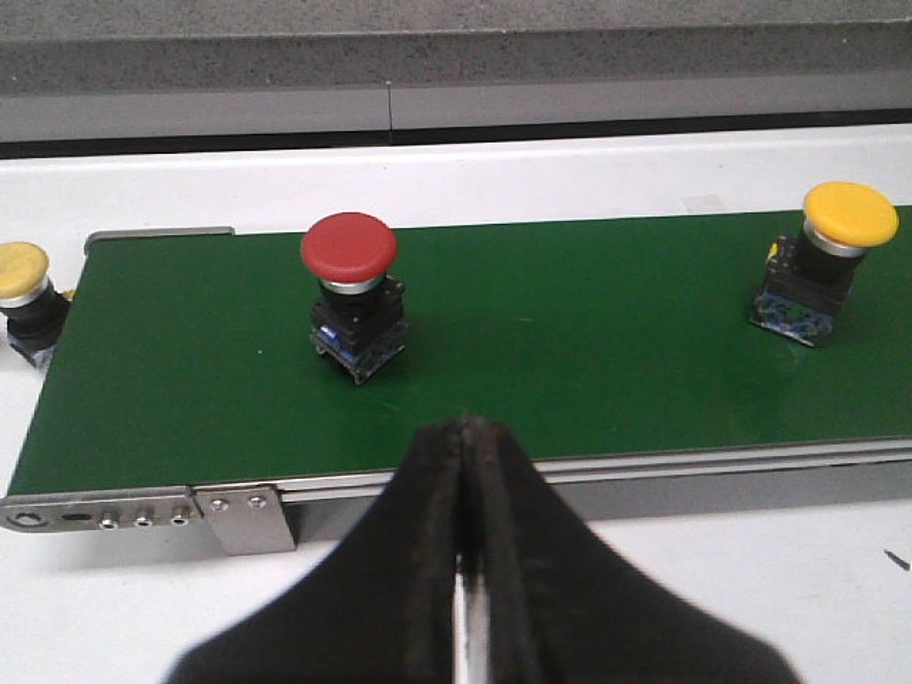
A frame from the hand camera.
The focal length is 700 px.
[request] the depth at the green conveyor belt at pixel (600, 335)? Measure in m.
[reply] 0.346 metres
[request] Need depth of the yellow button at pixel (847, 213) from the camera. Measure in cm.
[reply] 30.1 centimetres
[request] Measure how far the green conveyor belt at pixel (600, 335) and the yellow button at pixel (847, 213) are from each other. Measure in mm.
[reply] 119 millimetres
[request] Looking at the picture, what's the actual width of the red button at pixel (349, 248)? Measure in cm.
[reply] 3.7 centimetres
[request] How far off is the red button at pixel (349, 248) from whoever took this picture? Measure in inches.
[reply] 10.9 inches
